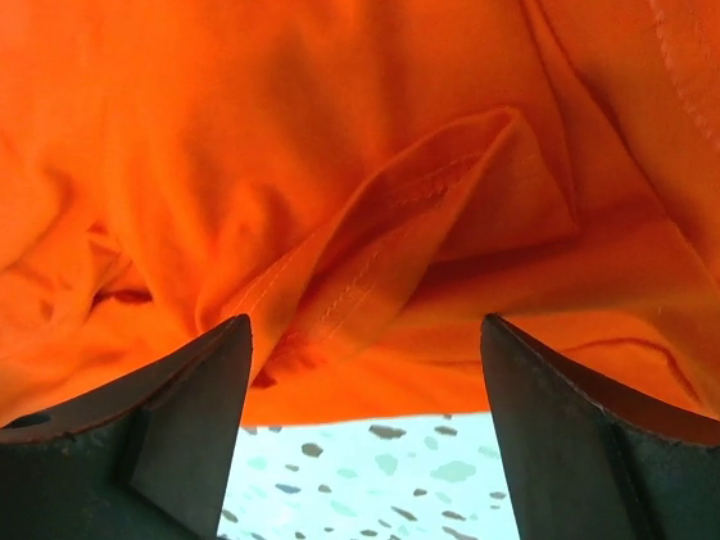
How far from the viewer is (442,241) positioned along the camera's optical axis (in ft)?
0.51

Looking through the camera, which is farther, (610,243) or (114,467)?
(610,243)

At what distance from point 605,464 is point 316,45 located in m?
0.12

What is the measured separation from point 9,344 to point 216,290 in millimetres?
184

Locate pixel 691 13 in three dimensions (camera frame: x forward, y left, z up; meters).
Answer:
(0.110, -0.074, 0.057)

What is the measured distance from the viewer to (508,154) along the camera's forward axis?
138mm

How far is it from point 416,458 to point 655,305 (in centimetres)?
15.1

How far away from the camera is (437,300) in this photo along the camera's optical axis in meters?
0.17

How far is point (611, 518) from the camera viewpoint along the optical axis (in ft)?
0.23

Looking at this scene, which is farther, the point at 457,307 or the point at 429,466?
the point at 429,466

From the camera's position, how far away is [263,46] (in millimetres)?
140

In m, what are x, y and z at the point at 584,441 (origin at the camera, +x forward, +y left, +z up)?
(0.077, -0.035, -0.027)

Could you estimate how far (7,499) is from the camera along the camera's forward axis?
0.05m

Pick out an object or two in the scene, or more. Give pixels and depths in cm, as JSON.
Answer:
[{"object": "folded hem", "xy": [385, 262], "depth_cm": 16.2}]

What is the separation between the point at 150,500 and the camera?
0.268 ft

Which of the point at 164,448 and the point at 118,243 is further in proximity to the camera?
the point at 118,243

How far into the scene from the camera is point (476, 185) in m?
0.14

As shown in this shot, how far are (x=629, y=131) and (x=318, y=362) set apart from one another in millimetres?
134
